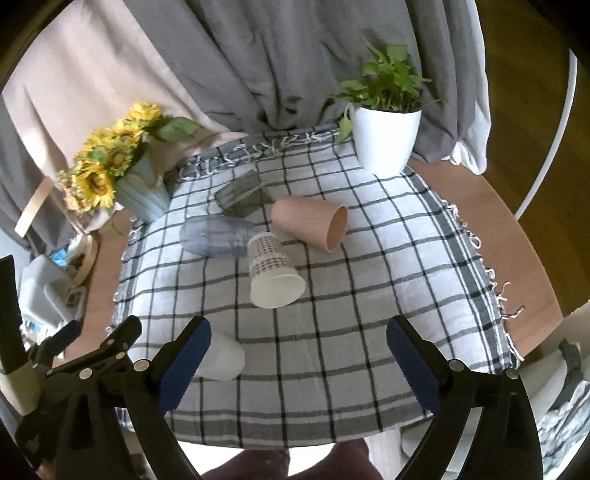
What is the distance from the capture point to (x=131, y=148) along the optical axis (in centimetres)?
29.3

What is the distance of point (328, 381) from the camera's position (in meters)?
0.254

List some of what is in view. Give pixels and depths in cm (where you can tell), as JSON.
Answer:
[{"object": "dark grey cup", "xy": [242, 196], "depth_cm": 39.9}, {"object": "sunflower pot", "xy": [142, 192], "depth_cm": 40.8}, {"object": "patterned paper cup", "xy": [271, 273], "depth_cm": 27.4}, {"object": "white planter", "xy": [385, 142], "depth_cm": 36.1}, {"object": "tan cup", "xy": [312, 222], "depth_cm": 32.0}, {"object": "clear bluish cup", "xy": [218, 236]}]

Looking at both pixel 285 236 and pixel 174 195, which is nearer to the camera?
pixel 285 236

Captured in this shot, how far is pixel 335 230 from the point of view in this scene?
35.1 cm

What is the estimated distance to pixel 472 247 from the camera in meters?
0.307

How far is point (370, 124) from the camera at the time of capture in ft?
1.111

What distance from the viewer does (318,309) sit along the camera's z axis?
310 millimetres

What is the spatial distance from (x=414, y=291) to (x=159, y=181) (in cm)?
55.1

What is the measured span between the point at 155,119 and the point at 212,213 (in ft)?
0.845

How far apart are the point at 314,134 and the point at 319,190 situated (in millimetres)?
195

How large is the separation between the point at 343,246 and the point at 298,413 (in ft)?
0.843

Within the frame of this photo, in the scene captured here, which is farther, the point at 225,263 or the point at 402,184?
the point at 402,184

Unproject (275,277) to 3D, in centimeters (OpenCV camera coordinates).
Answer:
(-2.7, 2.8, 27.0)

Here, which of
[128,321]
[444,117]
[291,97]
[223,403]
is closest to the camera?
[128,321]

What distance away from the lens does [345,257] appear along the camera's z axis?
0.348m

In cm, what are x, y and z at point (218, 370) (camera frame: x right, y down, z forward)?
(-9.8, 14.3, 24.1)

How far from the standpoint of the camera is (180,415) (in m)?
0.243
